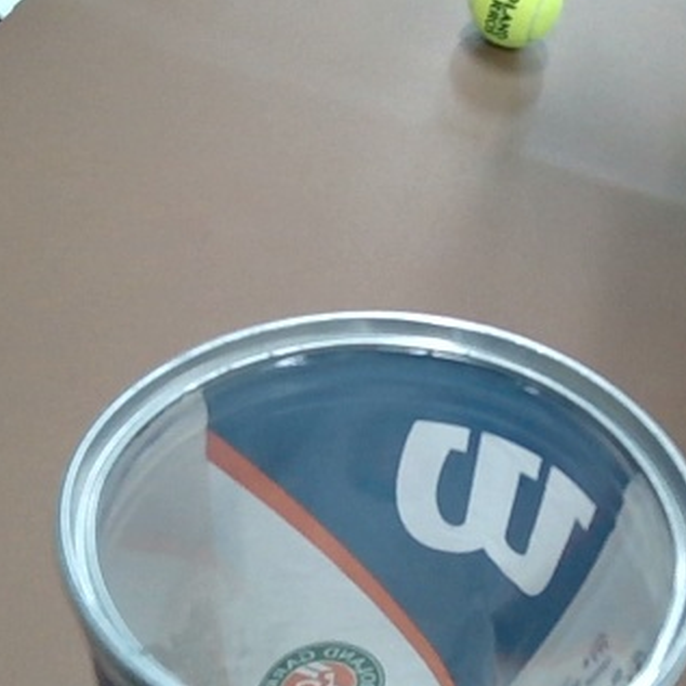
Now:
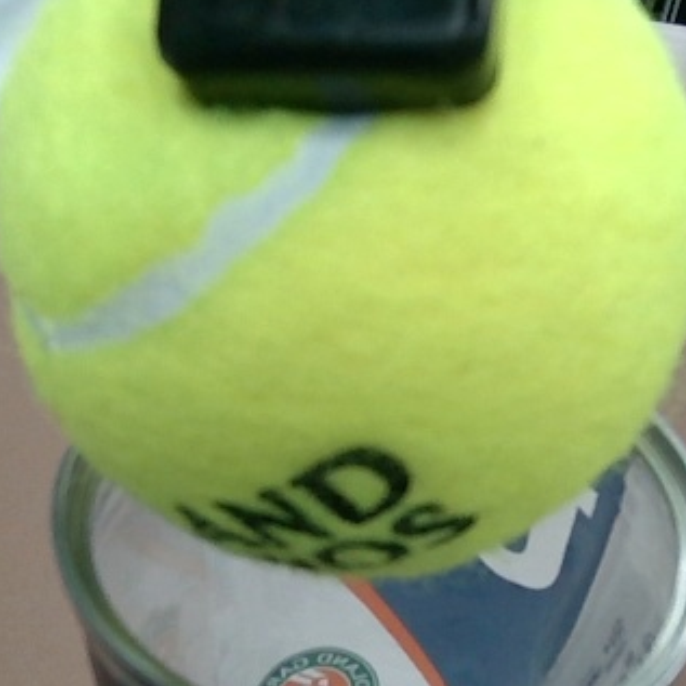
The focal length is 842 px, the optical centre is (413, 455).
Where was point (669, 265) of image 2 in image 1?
moved
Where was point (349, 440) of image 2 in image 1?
moved
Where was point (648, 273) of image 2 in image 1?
moved
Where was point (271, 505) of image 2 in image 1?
moved
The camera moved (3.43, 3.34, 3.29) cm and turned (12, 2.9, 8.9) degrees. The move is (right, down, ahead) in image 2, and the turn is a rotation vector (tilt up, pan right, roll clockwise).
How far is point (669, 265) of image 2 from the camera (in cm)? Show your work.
Same point in image 1: it moved, so can't triangulate
Depth by eye ≈ 6.7 cm
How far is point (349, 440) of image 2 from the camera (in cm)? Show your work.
Same point in image 1: it moved, so can't triangulate
Depth by eye ≈ 6.5 cm
